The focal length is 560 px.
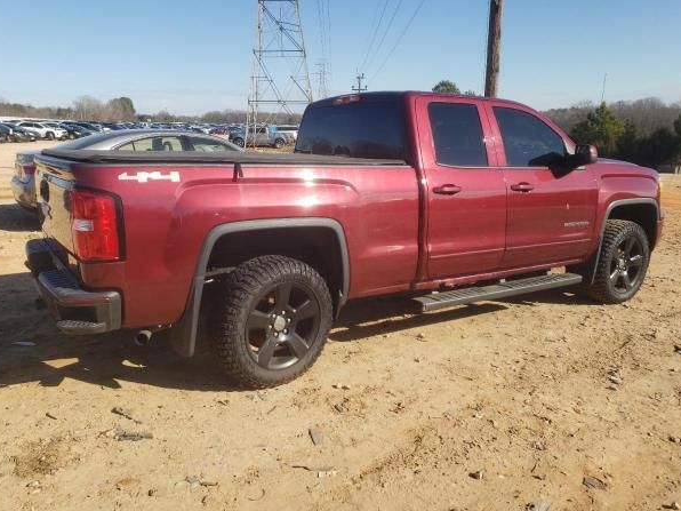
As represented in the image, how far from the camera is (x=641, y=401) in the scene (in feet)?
11.6

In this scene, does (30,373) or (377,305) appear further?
(377,305)

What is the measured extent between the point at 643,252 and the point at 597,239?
817 mm

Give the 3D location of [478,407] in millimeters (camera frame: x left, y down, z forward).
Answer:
(-848, 935, 3407)

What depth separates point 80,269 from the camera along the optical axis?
9.79ft

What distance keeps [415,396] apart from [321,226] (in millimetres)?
1239

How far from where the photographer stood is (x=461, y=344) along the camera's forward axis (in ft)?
14.5

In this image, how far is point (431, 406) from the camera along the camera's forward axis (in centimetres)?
342

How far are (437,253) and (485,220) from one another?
538mm

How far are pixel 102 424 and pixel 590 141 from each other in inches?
2063

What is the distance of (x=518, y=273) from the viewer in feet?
15.9

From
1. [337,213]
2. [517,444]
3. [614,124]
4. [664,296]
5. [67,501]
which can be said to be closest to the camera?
[67,501]

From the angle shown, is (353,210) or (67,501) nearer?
(67,501)

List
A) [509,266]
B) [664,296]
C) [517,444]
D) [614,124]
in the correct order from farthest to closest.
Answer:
[614,124], [664,296], [509,266], [517,444]

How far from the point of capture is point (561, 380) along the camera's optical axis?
382 cm

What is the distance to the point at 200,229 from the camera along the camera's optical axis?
3107 millimetres

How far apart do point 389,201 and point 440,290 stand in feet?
3.59

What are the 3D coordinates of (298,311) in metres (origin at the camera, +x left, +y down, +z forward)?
(0.27, 0.36, 3.62)

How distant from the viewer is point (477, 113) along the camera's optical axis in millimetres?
4512

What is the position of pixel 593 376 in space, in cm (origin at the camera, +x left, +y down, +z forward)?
(-179, 85, 389)

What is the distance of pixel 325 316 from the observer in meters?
3.72

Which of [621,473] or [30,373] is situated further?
[30,373]

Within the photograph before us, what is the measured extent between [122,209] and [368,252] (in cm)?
162
